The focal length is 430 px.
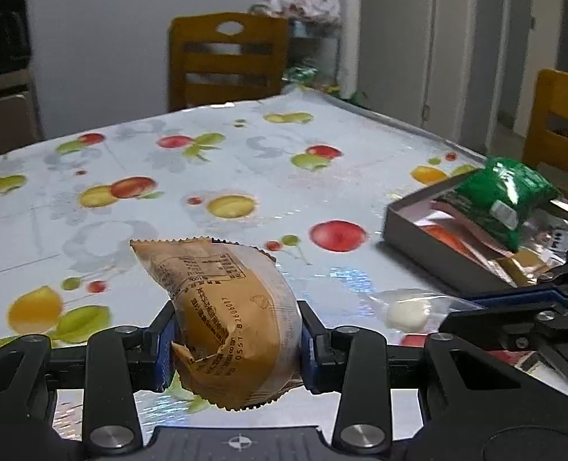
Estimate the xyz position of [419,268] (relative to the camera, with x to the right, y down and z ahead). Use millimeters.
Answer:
(130, 37, 396)

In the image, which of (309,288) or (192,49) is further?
(192,49)

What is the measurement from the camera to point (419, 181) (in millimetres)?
556

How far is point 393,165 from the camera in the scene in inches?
23.47

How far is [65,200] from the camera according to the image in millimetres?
484

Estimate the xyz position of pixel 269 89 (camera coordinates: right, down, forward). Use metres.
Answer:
(-0.047, -0.499, 1.453)

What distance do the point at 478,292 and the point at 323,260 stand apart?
0.487 feet

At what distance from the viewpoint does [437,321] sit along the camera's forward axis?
17.0cm

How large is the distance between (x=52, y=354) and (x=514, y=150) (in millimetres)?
3262

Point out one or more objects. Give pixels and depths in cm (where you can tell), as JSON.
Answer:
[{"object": "white candy", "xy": [407, 313]}, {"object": "tan wrapped pastry packet", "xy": [225, 320], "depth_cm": 11.9}, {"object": "fruit-patterned tablecloth", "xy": [117, 184], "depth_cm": 52.4}, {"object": "green snack bag", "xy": [501, 198], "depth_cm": 39.4}, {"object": "grey box", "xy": [407, 226], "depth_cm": 39.2}]

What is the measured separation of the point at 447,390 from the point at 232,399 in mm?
70

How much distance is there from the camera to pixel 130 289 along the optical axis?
356 millimetres

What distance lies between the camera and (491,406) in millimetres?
65

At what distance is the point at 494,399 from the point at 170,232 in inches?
15.83

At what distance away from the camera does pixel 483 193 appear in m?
0.408

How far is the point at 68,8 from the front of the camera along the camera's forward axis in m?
1.170

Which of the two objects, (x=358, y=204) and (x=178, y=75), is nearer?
(x=358, y=204)

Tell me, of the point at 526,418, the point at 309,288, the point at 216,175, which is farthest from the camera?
the point at 216,175
